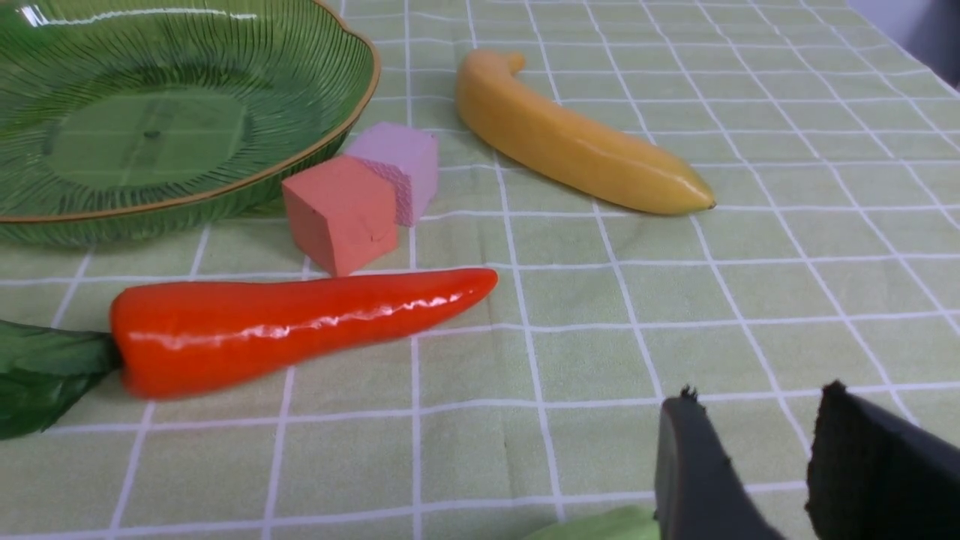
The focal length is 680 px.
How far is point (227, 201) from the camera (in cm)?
30.2
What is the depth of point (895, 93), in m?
0.424
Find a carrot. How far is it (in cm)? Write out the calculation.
Position in the image: (211, 334)
Edges: (117, 345), (454, 315)
Apparent size = sqrt((454 - 117)^2 + (345 - 315)^2) = 338 px
Physical size: about 12.1 cm
Distance from the camera = focal length * physical size / apparent size = 680 * 12.1 / 338 = 24.3 cm
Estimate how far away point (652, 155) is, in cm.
33.4
